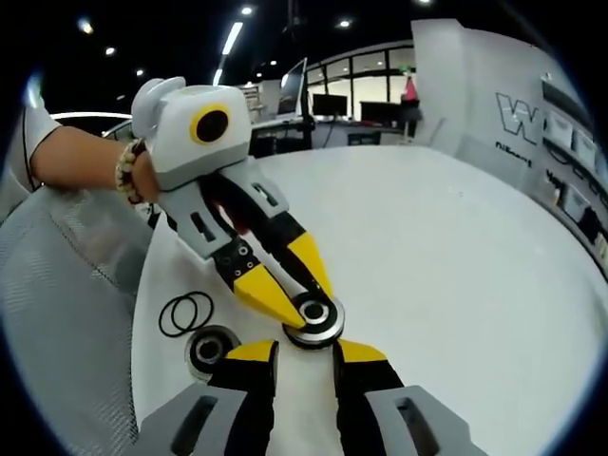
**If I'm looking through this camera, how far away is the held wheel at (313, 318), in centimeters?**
Roughly 12.4 cm from the viewpoint.

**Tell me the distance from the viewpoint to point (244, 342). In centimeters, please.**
That's 12.8 cm.

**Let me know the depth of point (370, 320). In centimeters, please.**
Roughly 14.0 cm from the viewpoint.

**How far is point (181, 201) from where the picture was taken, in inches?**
Approximately 4.5 in.

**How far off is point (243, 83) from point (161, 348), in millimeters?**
Roughly 5486 mm in a straight line.

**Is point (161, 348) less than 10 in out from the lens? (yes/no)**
yes

